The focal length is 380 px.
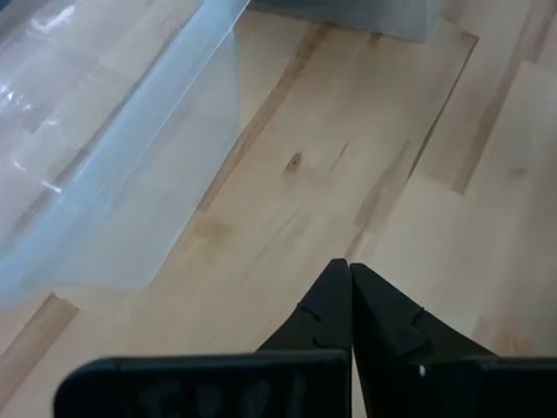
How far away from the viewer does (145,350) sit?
0.824 feet

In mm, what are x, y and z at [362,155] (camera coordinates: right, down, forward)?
(67, -43, 293)

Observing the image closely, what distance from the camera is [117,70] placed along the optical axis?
0.319 meters

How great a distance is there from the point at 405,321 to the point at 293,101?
10.41 inches

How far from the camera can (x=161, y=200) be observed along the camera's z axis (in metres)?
0.283

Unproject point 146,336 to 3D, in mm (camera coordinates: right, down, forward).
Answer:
(-85, 83, 254)

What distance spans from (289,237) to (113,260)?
0.401 feet

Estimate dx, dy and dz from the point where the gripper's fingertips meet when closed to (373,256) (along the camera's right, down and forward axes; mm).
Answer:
(47, 14, 160)

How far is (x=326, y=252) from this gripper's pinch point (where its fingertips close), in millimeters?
162

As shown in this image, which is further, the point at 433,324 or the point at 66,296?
the point at 66,296

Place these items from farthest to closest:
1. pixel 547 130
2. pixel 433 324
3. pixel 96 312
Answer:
1. pixel 547 130
2. pixel 96 312
3. pixel 433 324

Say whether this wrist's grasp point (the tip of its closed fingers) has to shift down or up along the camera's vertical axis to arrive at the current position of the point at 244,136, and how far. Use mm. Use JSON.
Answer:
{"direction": "up", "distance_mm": 77}

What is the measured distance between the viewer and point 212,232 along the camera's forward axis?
0.275 m

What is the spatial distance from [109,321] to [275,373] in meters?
0.254

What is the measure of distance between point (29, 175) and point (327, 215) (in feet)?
0.716

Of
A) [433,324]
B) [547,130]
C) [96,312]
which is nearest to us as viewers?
[433,324]

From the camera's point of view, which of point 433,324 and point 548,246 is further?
point 548,246

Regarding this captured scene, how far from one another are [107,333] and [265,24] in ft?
0.897

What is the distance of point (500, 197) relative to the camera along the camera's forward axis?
27.9 cm

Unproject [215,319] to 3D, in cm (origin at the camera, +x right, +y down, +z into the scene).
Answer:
(-4.2, 7.4, 25.6)

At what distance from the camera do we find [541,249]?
266 mm

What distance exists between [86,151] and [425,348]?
29.8 cm

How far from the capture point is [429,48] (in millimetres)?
325

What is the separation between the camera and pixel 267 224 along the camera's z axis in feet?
0.906

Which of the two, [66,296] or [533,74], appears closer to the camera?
[66,296]

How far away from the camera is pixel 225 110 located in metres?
0.306

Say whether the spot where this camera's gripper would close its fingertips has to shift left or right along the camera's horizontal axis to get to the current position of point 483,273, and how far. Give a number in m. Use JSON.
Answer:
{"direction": "right", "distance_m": 0.129}
